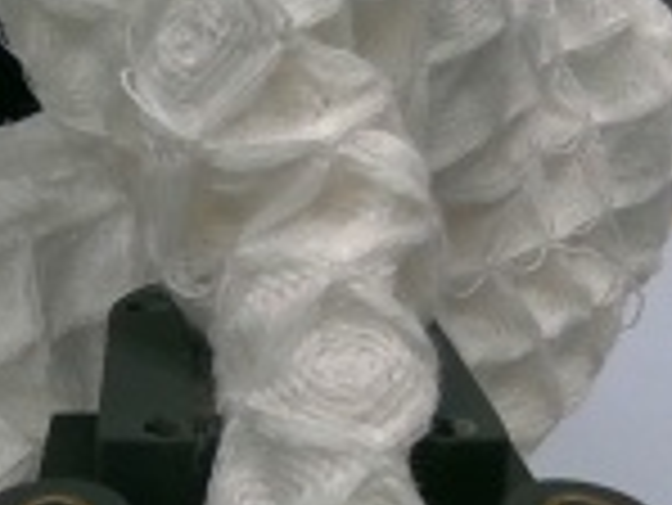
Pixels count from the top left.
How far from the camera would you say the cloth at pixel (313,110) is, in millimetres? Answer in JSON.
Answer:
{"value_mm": 86}
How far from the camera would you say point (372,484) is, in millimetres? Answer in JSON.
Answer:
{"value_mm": 73}
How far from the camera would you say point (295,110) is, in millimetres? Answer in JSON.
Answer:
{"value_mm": 86}
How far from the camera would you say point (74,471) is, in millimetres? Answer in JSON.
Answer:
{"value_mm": 82}
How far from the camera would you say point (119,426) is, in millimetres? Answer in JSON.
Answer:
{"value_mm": 79}
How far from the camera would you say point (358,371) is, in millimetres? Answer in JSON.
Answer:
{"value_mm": 79}
